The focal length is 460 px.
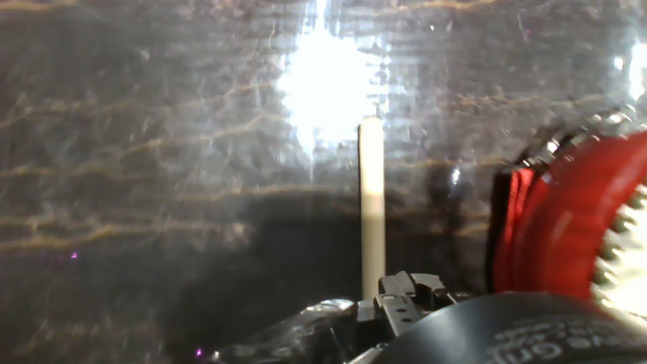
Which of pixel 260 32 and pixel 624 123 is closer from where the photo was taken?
pixel 624 123

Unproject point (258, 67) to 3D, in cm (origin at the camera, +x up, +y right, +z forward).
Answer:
(7.4, -4.5, 28.7)

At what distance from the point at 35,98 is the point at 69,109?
21mm

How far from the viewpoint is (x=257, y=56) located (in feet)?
0.94

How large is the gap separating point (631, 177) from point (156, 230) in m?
0.27

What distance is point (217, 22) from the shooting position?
28.2 centimetres

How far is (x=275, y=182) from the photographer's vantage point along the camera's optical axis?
29.6cm

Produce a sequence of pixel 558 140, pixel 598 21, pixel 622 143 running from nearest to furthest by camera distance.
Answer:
pixel 622 143 → pixel 558 140 → pixel 598 21

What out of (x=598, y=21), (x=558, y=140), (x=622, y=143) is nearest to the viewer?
(x=622, y=143)

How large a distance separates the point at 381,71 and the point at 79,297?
24.3 centimetres

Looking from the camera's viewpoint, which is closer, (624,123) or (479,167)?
(624,123)

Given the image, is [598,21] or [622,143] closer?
[622,143]

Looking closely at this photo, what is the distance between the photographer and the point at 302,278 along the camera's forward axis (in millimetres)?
304

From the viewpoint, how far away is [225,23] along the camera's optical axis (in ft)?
0.93

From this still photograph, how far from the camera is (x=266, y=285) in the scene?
0.994ft

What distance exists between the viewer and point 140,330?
0.30m

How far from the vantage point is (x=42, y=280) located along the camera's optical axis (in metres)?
0.29

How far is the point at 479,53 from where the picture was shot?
29.4cm

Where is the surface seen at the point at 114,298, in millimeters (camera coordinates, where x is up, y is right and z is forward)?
(-74, -140, 298)

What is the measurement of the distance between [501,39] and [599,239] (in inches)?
5.70

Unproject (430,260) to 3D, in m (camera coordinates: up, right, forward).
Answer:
(-0.051, 0.067, 0.307)

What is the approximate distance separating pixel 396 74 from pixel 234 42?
0.341 feet

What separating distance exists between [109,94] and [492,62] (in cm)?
24.2
